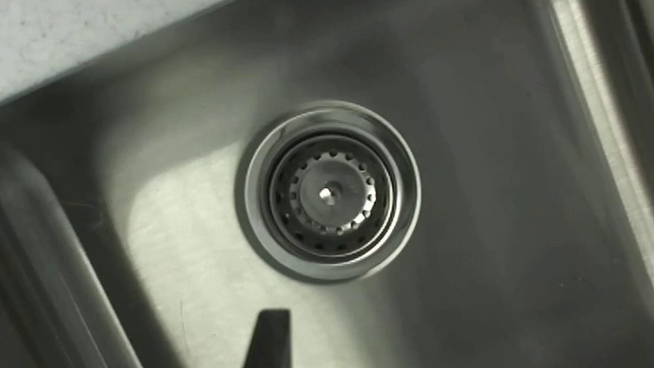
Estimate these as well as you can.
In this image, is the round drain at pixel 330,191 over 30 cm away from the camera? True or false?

True.

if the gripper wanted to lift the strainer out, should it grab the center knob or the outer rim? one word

knob

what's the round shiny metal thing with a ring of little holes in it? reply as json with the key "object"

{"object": "sink drain strainer"}

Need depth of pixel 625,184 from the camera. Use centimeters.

Around 42.5 cm.

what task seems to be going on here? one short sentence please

the gripper seems to be hovering over an empty sink, maybe to reach for the strainer.

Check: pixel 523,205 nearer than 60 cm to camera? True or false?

True.

